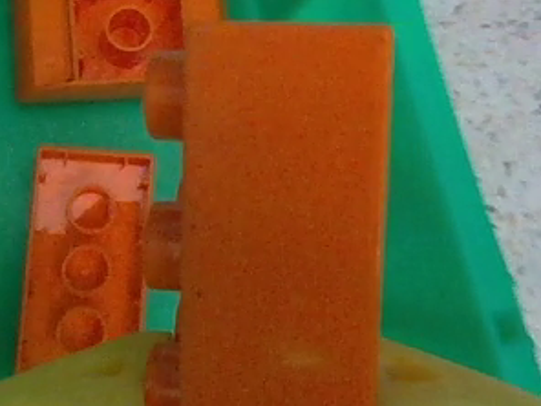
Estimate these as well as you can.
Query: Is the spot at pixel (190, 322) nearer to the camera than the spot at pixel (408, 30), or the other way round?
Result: spot at pixel (190, 322)
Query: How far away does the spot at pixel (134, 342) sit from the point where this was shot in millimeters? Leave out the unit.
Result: 86
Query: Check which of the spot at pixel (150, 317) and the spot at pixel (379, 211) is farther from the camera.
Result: spot at pixel (150, 317)
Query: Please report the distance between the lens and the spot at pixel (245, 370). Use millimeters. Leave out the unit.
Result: 66
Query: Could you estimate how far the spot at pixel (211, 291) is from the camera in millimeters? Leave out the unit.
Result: 64
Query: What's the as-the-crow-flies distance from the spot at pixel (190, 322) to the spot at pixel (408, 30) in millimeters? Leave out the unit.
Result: 105
